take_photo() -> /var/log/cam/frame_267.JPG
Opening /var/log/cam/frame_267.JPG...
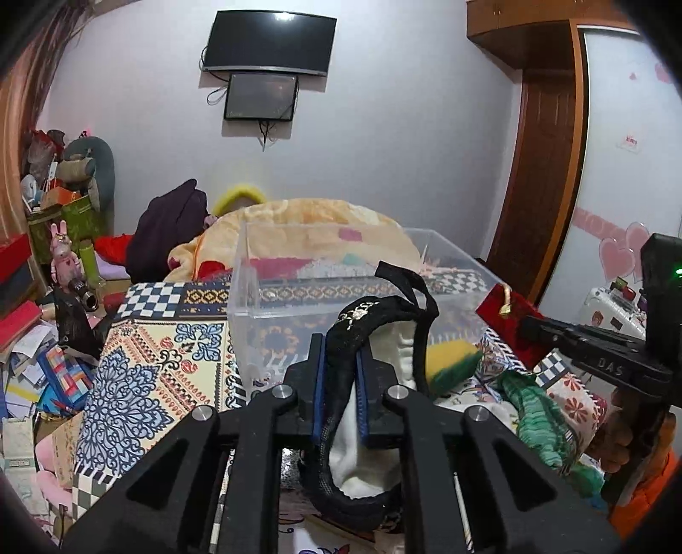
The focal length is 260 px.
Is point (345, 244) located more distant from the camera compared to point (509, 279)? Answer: Nope.
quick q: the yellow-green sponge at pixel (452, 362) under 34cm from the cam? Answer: Yep.
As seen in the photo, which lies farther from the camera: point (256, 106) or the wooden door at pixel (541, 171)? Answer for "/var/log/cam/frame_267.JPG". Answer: The wooden door at pixel (541, 171).
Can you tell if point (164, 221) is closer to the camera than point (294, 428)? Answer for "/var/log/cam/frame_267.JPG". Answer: Nope.
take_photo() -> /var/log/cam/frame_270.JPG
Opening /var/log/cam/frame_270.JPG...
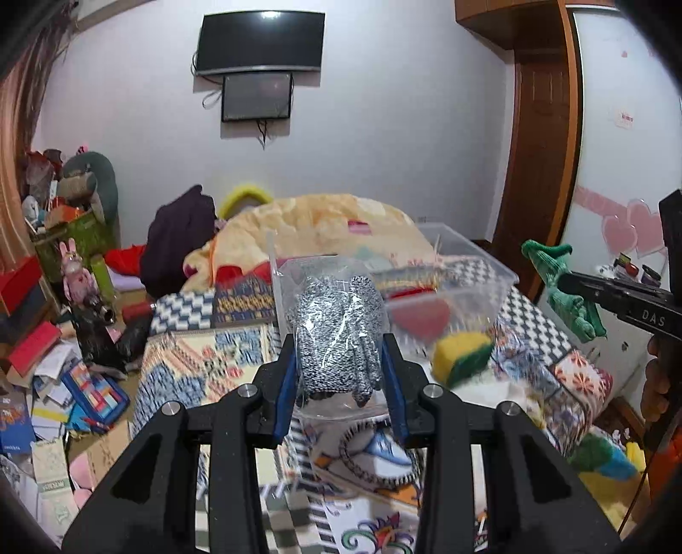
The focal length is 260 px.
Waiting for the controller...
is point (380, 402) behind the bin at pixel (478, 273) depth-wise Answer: Nope.
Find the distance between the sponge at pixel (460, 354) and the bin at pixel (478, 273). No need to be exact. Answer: 15cm.
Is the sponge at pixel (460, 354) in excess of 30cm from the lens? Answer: Nope.
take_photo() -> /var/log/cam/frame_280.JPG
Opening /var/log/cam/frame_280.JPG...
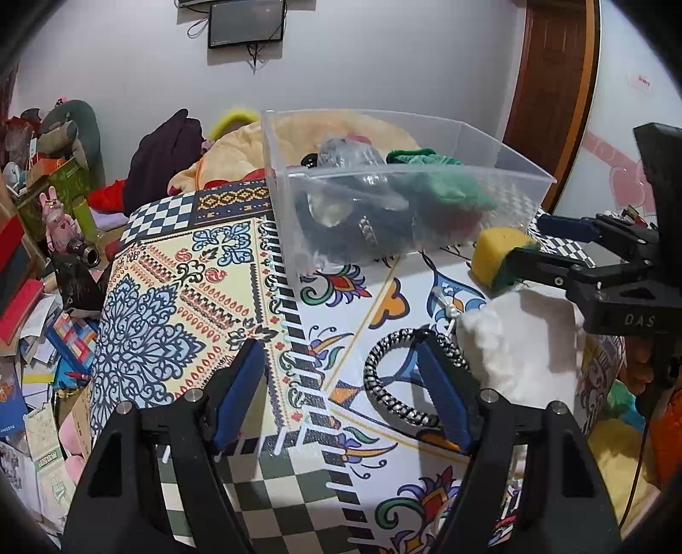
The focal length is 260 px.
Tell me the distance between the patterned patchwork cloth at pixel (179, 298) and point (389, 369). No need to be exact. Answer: 14cm.
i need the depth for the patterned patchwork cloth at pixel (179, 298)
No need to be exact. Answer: 15cm.
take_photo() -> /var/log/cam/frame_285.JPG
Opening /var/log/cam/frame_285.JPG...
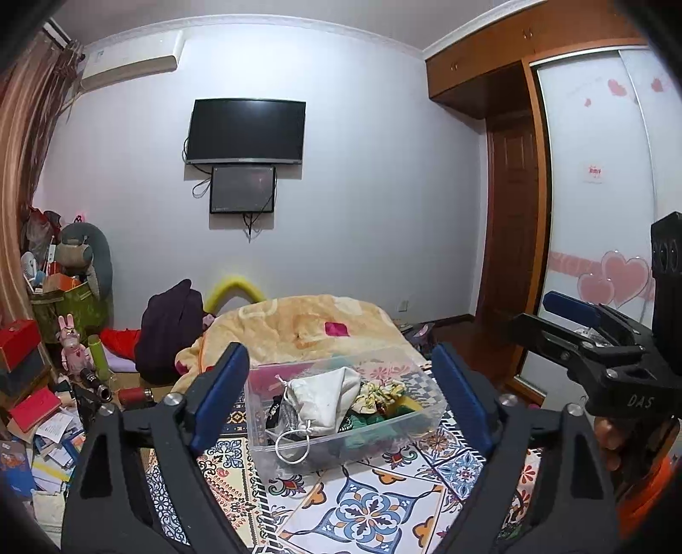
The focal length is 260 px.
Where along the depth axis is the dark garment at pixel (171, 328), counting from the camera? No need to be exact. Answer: 76cm.
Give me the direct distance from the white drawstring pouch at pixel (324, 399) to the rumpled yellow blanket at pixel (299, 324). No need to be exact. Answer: 63cm.
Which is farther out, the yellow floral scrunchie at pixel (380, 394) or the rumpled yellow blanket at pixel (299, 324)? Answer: The rumpled yellow blanket.
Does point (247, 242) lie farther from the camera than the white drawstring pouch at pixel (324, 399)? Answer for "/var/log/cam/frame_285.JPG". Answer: Yep.
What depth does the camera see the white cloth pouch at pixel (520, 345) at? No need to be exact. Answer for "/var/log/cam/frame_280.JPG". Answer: 11cm.
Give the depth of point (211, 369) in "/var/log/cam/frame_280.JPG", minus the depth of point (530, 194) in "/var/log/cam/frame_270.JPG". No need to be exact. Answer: -161cm.
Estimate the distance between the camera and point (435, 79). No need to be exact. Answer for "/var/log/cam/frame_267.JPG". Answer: 142cm.
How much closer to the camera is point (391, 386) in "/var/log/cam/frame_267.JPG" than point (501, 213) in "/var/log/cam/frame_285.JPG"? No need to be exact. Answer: 193cm.
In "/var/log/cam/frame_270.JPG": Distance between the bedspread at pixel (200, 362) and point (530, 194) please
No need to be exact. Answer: 243cm.
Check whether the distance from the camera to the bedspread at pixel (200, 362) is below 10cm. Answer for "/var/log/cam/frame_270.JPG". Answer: Nope.
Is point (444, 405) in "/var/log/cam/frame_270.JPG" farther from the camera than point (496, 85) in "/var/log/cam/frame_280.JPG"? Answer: Nope.
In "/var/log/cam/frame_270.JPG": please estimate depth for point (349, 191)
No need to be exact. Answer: 170cm.
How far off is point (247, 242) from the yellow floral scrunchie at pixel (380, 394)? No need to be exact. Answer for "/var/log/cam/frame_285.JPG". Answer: 146cm.
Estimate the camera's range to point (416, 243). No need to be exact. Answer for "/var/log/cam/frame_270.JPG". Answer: 38cm.
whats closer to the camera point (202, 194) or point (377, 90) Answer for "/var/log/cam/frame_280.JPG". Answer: Point (202, 194).
